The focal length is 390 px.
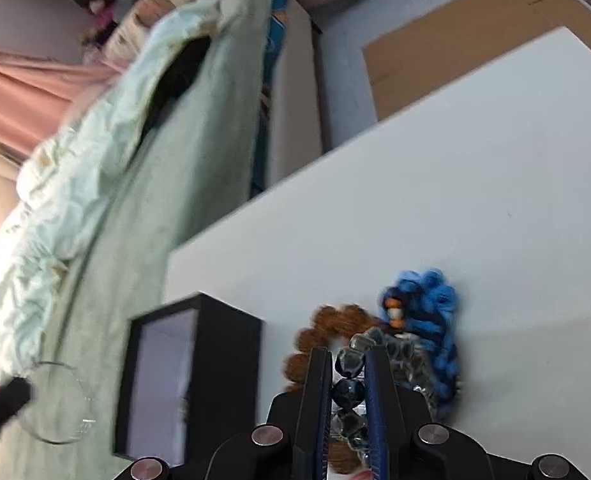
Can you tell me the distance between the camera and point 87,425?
1.430 ft

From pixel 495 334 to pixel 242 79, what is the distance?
74.7 centimetres

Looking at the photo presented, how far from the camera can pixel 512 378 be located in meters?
0.153

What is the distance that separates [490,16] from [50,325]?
1.425 metres

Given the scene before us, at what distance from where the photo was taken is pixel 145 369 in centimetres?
30.4

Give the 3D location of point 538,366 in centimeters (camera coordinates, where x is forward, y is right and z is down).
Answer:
(14.6, 10.8, 5.7)

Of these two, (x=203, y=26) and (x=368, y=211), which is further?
(x=203, y=26)

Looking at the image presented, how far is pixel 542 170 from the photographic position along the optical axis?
0.184m

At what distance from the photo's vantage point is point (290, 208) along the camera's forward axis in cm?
32.6

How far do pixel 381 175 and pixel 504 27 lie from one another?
0.947 m

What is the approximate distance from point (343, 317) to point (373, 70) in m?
1.127

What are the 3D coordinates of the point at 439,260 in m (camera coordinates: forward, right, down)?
(0.209, 0.080, 0.011)

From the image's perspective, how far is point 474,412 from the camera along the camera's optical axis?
15.8 centimetres

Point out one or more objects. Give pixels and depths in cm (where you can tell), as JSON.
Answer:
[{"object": "box", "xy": [211, 363], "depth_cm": 23.9}, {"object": "grey-blue bead bracelet", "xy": [348, 376]}]

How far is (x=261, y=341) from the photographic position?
0.918 feet

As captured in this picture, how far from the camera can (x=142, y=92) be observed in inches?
30.55

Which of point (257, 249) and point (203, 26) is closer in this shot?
point (257, 249)

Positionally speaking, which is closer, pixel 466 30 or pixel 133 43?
pixel 466 30
